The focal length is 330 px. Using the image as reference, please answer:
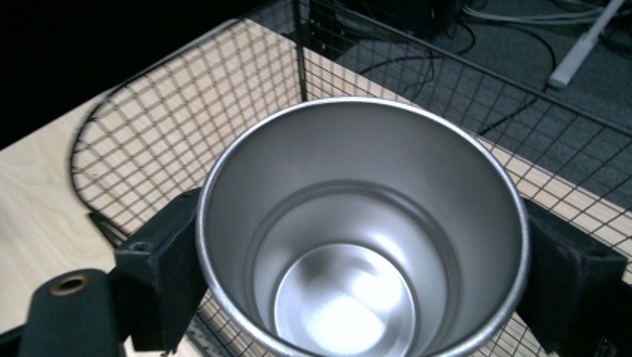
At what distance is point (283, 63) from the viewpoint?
17.56 inches

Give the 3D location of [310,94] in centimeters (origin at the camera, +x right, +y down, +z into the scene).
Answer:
(-0.6, -10.7, 41.2)

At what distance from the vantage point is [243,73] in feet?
1.449

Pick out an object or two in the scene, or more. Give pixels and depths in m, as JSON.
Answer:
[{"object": "shiny round steel cup", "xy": [362, 238], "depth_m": 0.117}]

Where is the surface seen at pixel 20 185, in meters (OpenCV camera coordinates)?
(-0.320, 0.007, 0.349)

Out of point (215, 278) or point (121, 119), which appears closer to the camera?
point (215, 278)

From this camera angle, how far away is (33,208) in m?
0.332

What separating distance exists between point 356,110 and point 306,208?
0.128 feet

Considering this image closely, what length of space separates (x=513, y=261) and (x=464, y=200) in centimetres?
2.3

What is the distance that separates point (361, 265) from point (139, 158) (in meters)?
0.335

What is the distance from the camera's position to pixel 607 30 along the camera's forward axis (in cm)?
132.1

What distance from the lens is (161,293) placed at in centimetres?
6.1

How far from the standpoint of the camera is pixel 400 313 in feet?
0.333

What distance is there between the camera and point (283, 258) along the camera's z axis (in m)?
0.110

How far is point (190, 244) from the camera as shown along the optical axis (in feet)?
0.231

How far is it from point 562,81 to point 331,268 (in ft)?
4.579

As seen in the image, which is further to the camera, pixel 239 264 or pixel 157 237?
pixel 239 264

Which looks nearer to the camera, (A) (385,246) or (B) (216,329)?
(A) (385,246)
